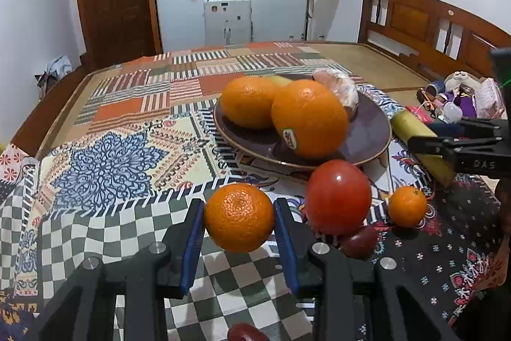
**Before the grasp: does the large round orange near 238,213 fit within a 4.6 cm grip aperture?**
yes

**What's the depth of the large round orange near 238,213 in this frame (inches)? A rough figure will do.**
about 4 in

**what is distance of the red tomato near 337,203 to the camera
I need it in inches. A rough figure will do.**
about 5 in

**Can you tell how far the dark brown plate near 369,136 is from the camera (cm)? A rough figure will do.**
about 21 cm

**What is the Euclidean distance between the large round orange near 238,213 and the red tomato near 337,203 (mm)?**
about 62 mm

